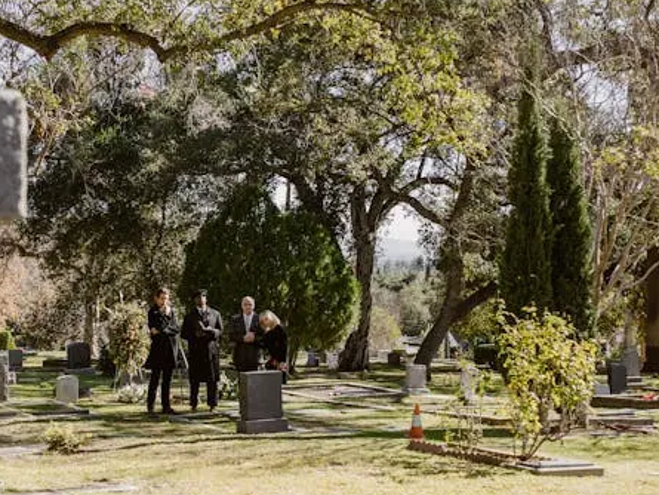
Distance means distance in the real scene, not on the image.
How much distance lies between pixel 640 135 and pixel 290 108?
43.2ft

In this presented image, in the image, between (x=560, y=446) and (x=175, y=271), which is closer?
(x=560, y=446)

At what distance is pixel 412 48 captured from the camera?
12.2m

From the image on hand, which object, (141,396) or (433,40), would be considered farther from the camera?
(141,396)

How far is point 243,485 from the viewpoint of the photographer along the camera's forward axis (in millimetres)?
10297

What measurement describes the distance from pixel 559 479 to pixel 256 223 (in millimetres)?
19497

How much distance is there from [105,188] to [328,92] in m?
7.21

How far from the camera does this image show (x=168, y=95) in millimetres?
32092

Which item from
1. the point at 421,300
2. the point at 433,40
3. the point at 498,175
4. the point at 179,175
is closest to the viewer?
the point at 433,40

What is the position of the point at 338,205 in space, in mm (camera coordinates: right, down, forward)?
(235, -1210, 33469)

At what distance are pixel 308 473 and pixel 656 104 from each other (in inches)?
371

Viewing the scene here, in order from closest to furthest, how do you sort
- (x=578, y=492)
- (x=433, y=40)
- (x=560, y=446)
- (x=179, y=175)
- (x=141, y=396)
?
(x=578, y=492)
(x=433, y=40)
(x=560, y=446)
(x=141, y=396)
(x=179, y=175)

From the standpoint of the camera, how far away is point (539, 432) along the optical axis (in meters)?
12.8

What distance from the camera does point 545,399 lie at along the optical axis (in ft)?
44.9

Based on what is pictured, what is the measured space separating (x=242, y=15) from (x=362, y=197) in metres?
20.7

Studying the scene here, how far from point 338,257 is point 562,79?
12274mm

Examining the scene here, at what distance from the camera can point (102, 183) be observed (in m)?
32.3

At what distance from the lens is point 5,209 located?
340 cm

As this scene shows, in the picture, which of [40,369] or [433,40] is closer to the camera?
[433,40]

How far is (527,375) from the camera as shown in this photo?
1300 centimetres

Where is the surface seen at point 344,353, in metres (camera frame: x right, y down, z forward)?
(0.42, 3.06, 33.09)

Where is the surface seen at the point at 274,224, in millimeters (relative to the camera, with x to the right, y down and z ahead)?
(-1454, -599, 30214)

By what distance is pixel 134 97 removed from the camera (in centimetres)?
3265
